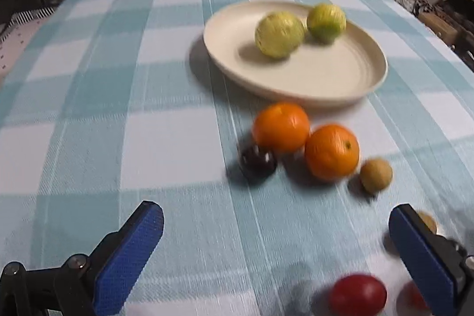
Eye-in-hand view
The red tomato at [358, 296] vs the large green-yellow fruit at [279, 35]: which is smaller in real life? red tomato
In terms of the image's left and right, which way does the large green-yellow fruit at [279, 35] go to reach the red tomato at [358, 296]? right
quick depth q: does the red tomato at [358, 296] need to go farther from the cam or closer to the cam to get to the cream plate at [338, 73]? farther
